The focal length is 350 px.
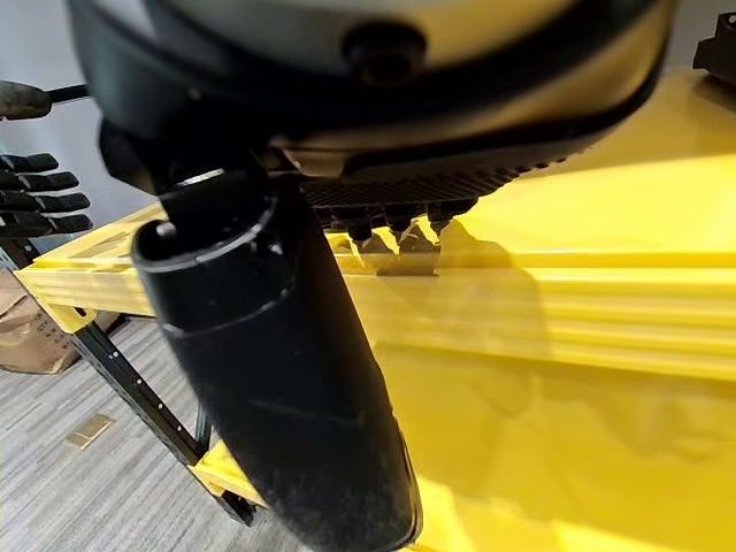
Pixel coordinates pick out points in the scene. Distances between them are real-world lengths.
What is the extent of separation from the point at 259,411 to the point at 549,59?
0.238ft

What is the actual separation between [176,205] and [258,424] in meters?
0.041

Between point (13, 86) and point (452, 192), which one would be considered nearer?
point (452, 192)

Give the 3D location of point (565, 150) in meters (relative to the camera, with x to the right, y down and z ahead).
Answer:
(0.038, -0.026, 0.067)

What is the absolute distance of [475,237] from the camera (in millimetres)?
187

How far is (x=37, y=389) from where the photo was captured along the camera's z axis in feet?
4.034

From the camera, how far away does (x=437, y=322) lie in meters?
0.185

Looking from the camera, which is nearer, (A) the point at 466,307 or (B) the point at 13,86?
(A) the point at 466,307

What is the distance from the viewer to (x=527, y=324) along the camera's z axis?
164 millimetres

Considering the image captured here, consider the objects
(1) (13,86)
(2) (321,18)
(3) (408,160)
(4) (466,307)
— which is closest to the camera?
(2) (321,18)

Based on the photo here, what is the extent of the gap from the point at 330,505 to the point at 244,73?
83 mm

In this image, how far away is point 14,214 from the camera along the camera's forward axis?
0.305 meters

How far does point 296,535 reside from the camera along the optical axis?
0.268 ft

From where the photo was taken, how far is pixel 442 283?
174 millimetres

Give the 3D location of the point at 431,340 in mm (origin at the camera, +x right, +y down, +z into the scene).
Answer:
(35, 30, 193)

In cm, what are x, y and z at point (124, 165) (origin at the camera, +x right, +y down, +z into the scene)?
(-3.9, -2.0, 5.6)

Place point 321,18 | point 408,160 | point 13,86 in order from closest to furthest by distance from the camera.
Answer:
point 321,18, point 408,160, point 13,86

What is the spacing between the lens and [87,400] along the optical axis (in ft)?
3.653

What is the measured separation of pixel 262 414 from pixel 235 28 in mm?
59

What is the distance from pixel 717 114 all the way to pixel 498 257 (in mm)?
200

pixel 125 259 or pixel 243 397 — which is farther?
pixel 125 259

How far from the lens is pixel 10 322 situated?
1.183 m

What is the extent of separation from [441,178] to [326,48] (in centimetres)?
3.5
